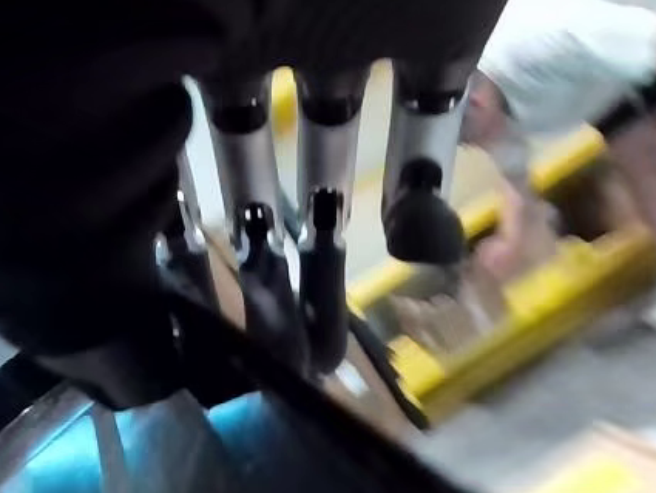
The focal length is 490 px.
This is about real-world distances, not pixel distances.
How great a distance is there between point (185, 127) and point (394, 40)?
4.1 cm

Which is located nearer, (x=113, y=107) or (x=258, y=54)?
(x=113, y=107)

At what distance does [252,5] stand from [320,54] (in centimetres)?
2.2

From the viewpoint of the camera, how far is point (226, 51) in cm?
7.1

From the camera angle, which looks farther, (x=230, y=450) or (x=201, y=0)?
(x=230, y=450)

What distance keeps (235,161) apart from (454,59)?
0.054 meters

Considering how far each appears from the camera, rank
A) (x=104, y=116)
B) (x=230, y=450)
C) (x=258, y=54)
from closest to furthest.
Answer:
(x=104, y=116) → (x=258, y=54) → (x=230, y=450)

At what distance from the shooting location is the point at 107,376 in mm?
81

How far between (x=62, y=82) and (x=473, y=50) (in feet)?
0.247

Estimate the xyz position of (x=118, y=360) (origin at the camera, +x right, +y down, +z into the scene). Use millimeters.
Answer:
(-36, 20, 79)

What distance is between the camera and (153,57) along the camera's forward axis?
5.6cm

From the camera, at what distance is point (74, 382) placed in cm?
8.3

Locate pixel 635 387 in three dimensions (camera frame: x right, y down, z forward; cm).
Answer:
(75.4, 35.2, 127.0)

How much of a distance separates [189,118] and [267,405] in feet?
0.240

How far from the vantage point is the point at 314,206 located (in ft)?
0.430

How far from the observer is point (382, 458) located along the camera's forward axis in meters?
0.059

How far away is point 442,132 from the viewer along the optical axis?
128 mm

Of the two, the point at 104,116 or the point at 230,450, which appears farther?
the point at 230,450

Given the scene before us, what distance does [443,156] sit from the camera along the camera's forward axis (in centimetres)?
13.8

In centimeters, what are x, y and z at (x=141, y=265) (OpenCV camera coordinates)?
(-2.9, 0.3, 7.2)

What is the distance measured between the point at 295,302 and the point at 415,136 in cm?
5.2

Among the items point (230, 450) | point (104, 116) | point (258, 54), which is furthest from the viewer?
point (230, 450)

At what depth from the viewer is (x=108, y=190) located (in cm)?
6.1
